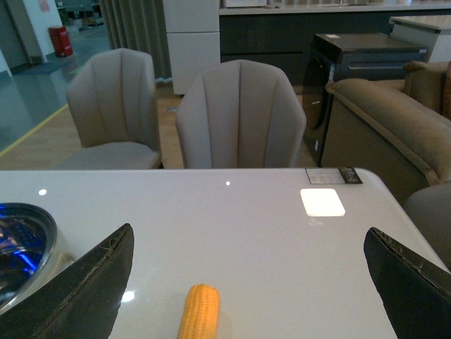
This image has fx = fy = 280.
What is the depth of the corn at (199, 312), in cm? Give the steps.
True size ~ 5.0 cm
Opposite edges: (183, 310), (219, 315)
Size in pixels = sqrt((219 - 183)**2 + (315 - 310)**2) = 36 px
Depth = focal length * true size / size in pixels = 280 * 5.0 / 36 = 38.9 cm
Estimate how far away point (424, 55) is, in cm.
170.2
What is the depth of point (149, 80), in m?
1.29
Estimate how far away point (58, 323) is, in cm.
6.2
